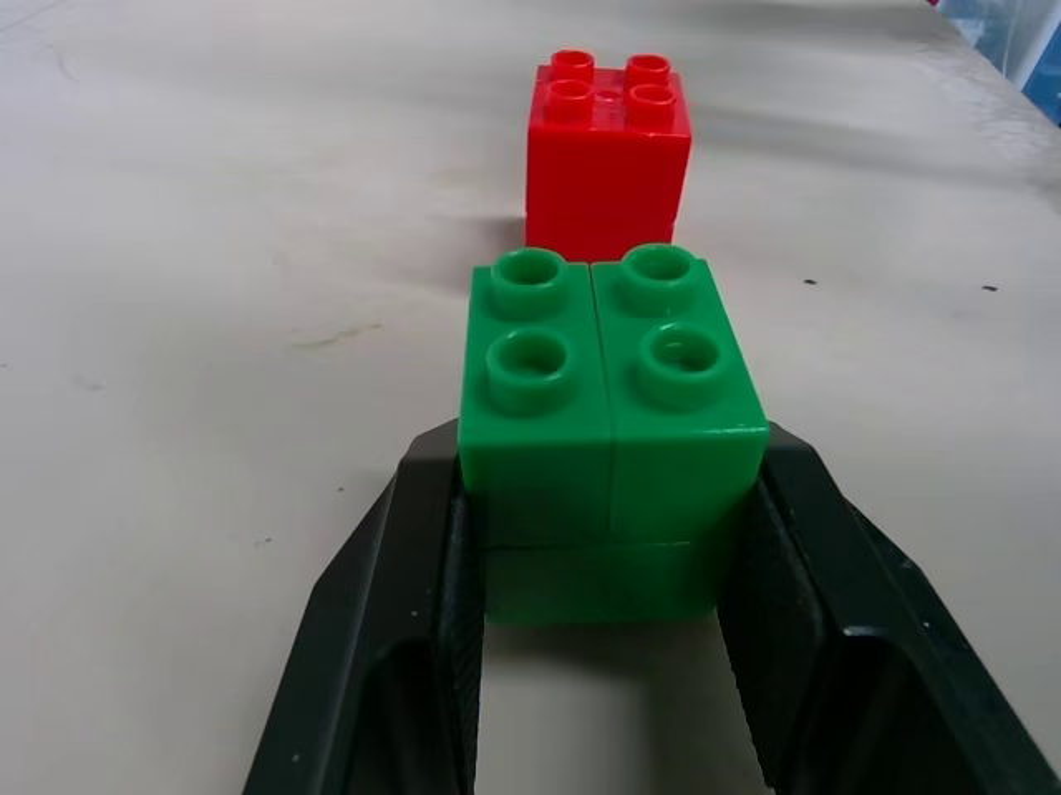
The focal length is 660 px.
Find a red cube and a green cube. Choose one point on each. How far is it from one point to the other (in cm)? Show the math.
Red cube: pixel (609, 153), depth: about 12.6 cm
Green cube: pixel (600, 424), depth: about 6.9 cm
Gap across the image: about 5.1 cm
Depth gap = 12.6 - 6.9 = 5.7 cm
Straight-line distance = sqrt(gap across the image^2 + depth gap^2) = sqrt(5.1^2 + 5.7^2) = 7.6 cm
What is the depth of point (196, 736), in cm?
8.1
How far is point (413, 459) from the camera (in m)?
0.078
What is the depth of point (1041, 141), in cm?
21.5
